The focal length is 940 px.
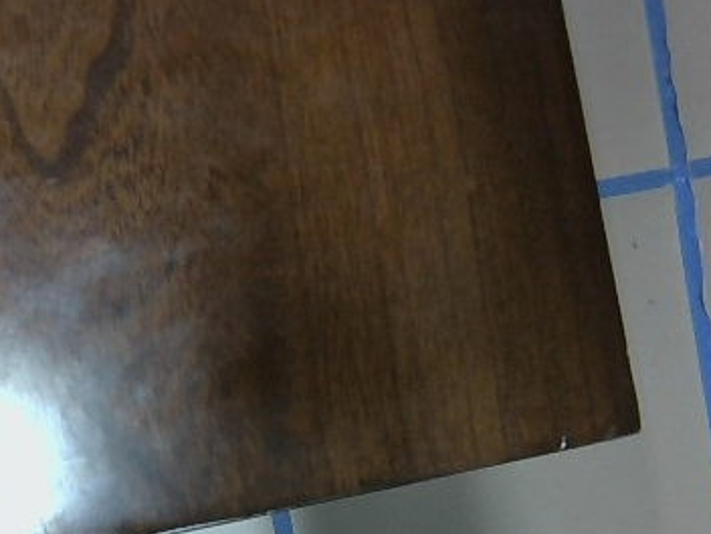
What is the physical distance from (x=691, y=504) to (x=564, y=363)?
28.1 centimetres

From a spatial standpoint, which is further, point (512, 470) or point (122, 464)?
point (512, 470)

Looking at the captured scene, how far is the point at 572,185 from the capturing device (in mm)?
294

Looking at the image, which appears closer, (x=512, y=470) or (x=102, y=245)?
(x=102, y=245)

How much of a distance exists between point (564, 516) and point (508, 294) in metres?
0.266

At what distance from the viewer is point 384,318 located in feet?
0.936

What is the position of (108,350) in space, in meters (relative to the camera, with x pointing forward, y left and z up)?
(0.274, 0.074, -0.025)

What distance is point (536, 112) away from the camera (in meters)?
0.293

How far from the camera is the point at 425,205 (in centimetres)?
28.8

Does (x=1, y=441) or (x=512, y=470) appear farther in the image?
(x=512, y=470)

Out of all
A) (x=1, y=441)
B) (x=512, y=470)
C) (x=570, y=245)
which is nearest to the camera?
(x=1, y=441)

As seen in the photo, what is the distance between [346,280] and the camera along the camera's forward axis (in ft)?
0.932

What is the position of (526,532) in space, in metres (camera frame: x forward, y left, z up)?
(0.511, -0.092, -0.144)

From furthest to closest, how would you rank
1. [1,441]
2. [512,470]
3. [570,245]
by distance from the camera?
[512,470]
[570,245]
[1,441]

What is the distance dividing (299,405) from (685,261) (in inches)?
12.38

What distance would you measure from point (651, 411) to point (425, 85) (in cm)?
30.3

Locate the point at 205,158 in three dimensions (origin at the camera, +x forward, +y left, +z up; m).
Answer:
(0.279, 0.045, 0.032)

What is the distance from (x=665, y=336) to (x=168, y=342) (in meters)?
0.333

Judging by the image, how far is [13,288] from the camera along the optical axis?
27.1 centimetres

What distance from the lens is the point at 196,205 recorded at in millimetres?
279

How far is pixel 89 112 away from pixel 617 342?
17.3 cm

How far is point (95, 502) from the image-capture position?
0.893 ft

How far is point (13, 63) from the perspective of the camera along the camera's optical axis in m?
0.272
